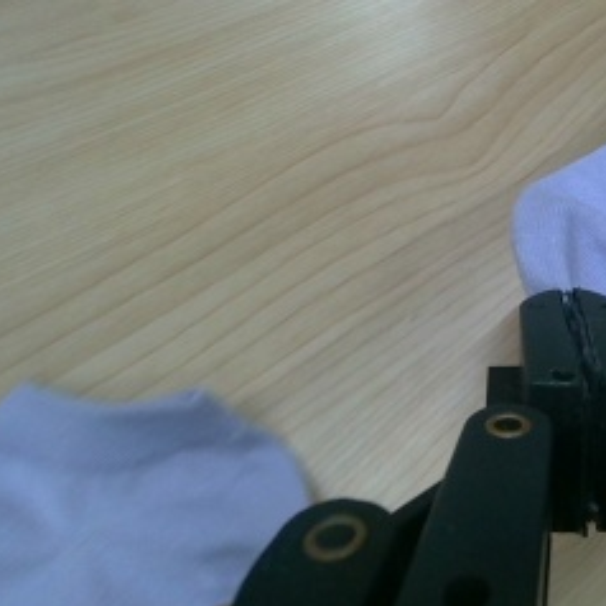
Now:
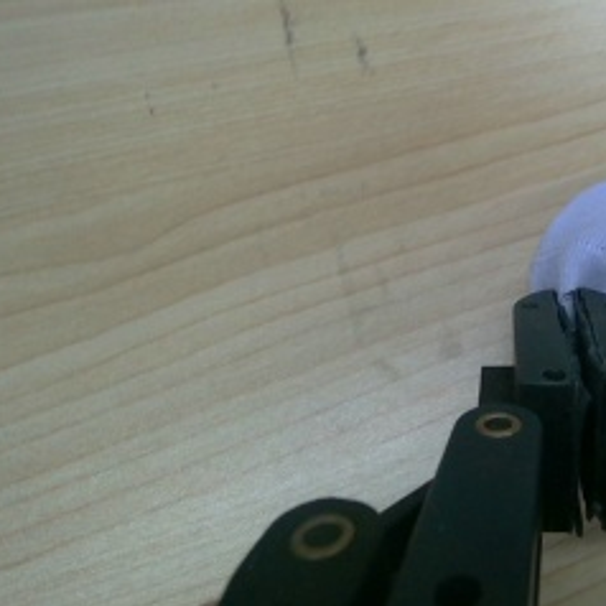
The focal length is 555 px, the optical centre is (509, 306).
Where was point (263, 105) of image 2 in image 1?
out of view
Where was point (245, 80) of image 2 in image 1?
out of view
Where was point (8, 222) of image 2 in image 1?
out of view
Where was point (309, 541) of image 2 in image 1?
on the gripper
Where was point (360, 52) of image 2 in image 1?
out of view
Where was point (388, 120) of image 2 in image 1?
out of view
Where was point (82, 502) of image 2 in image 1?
out of view
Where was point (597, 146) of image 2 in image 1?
out of view
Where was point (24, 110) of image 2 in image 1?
out of view
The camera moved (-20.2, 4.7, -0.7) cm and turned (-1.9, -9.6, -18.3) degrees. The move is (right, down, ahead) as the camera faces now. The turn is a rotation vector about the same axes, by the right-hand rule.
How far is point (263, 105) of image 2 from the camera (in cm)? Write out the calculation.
In image 1: out of view, so can't triangulate
Estimated depth ~ 16.2 cm
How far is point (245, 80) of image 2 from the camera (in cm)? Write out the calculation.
In image 1: out of view, so can't triangulate
Estimated depth ~ 16.5 cm
